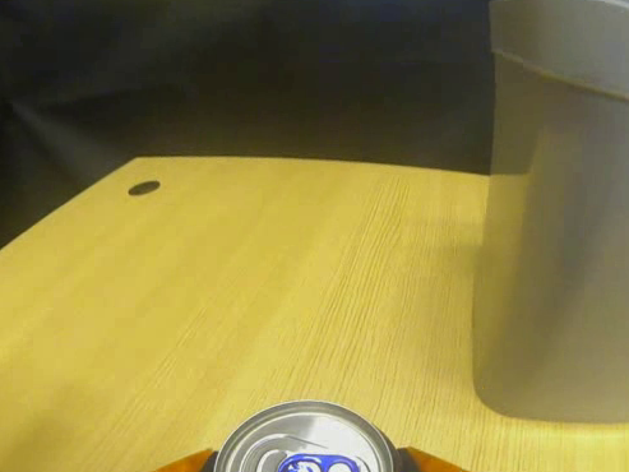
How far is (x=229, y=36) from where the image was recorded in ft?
1.83

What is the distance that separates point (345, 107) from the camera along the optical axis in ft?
1.93

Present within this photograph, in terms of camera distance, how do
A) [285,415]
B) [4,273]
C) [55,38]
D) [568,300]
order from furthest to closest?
[55,38]
[4,273]
[568,300]
[285,415]

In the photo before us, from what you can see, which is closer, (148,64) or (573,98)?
(573,98)

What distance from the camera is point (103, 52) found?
606 mm

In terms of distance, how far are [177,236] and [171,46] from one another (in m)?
0.39

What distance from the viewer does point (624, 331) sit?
0.587 ft

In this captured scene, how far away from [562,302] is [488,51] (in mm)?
451

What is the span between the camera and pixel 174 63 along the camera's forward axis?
60.4cm

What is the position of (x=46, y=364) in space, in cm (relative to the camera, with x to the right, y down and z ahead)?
(-25.5, 12.8, 30.4)

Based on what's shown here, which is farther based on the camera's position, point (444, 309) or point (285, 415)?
point (444, 309)

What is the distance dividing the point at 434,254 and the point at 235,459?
33.9cm

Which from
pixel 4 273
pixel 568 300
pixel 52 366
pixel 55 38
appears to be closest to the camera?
pixel 568 300

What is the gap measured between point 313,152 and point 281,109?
9.6 cm

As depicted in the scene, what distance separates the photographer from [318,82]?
0.57 metres

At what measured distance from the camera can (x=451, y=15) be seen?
459 millimetres

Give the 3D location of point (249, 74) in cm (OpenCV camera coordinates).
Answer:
(-10.0, -29.3, 59.2)

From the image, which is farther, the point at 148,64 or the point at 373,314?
the point at 148,64

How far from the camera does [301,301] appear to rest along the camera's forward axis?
36.3cm

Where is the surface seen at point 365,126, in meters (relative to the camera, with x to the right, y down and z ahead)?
(0.077, -0.191, 0.599)

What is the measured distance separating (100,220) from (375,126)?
1.444 feet

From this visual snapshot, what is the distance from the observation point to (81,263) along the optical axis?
17.56 inches

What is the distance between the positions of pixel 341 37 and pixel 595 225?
19.34 inches
